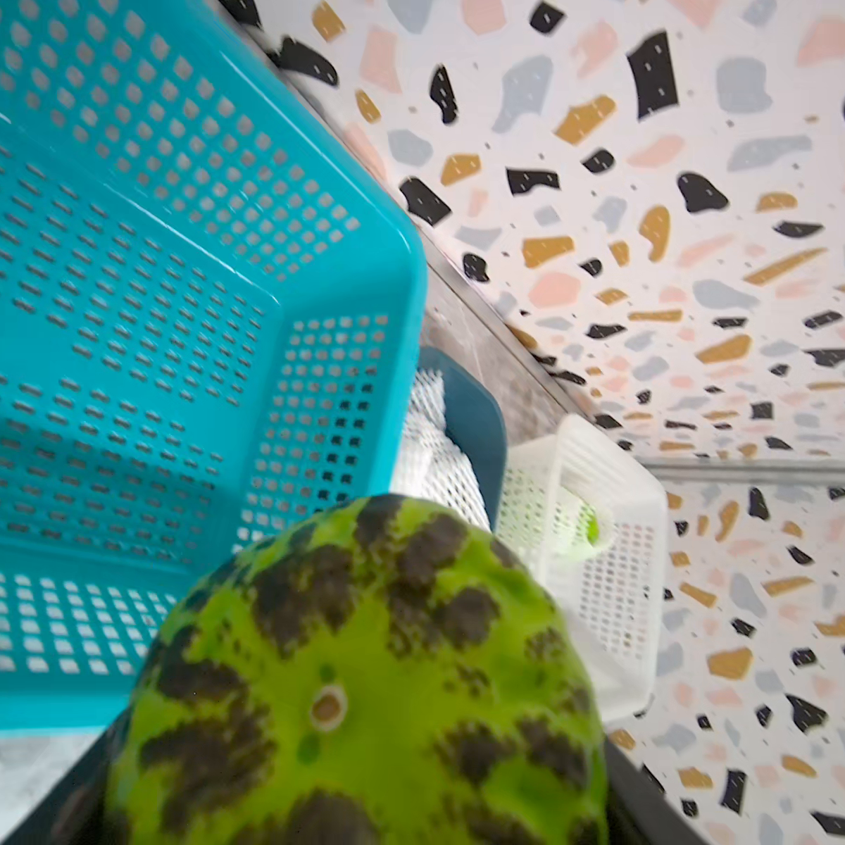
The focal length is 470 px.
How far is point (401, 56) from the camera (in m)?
0.322
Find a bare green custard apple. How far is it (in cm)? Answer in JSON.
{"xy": [362, 696], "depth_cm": 5.9}
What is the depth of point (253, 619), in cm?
6.4
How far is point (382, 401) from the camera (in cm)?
27.4
